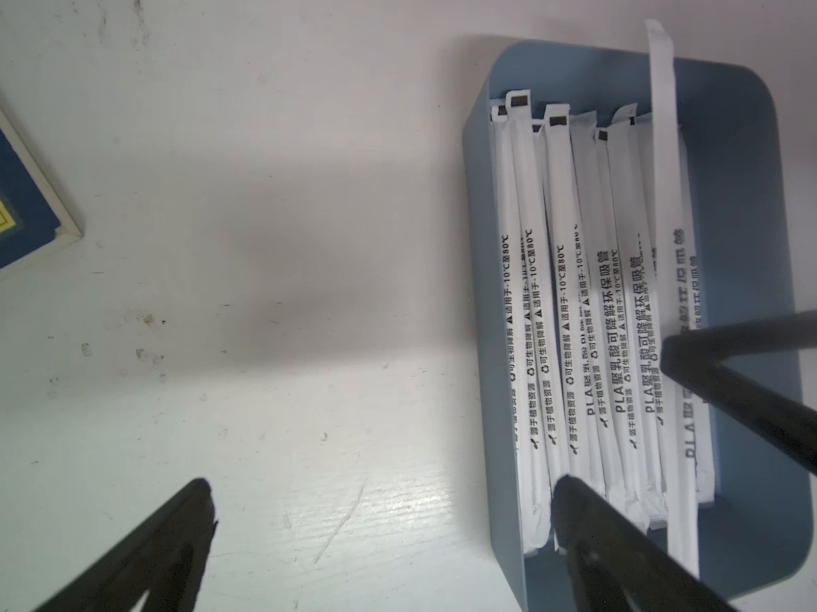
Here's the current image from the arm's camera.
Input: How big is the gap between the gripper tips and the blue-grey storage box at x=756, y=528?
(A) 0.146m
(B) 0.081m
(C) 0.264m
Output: C
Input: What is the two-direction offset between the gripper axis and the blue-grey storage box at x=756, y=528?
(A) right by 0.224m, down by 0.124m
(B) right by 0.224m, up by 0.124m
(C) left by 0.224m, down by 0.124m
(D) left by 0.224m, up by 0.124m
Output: A
